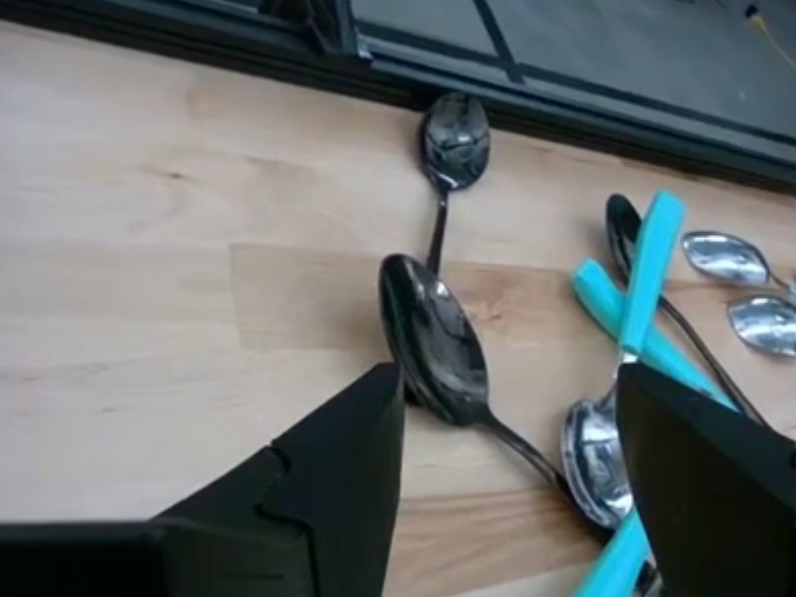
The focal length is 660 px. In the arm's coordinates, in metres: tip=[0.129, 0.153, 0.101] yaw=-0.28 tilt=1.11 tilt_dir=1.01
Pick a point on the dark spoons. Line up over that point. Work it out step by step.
Dark spoons: pixel (435, 332)
Going straight down, the gripper lands at: (289, 568)
Gap right in the image ≈ 0.032 m
Gap up in the image ≈ 0.078 m
Image right, in the arm's axes = (cos(yaw), sin(yaw)) = (cos(-0.28), sin(-0.28)) = (0.961, -0.276)
Image up, in the arm's axes = (-sin(yaw), cos(yaw)) = (0.276, 0.961)
Move = gap right × image right + gap up × image up = 0.032 × (0.961, -0.276) + 0.078 × (0.276, 0.961) = (0.052, 0.066) m
Goal = tip + move = (0.129, 0.153) + (0.052, 0.066) = (0.181, 0.219) m
Distance to move = √(0.052² + 0.066²) = 0.084 m
Lined up already (within 0.02 m)? 0.084 ≥ 0.02, so no
